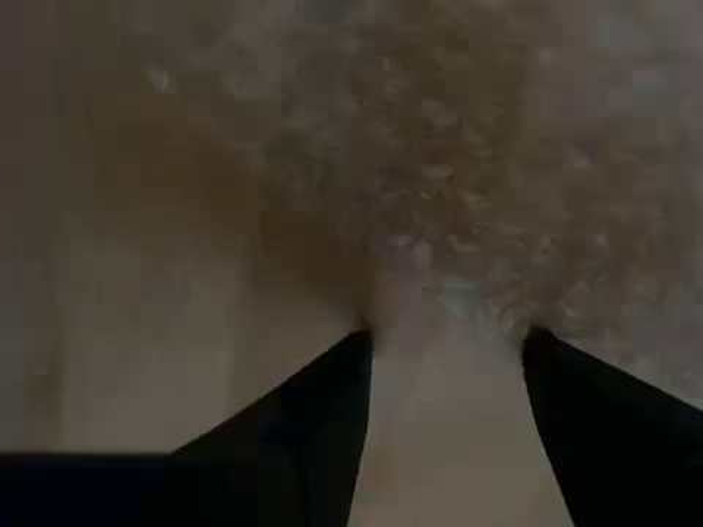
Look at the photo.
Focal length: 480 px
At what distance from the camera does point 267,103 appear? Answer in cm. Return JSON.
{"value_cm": 9.3}
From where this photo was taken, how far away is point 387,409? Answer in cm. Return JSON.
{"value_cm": 11.8}
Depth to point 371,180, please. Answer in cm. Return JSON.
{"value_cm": 9.6}
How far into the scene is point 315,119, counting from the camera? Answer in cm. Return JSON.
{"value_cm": 9.3}
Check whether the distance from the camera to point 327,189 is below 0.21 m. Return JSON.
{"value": true}
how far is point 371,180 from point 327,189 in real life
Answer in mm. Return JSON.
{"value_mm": 9}
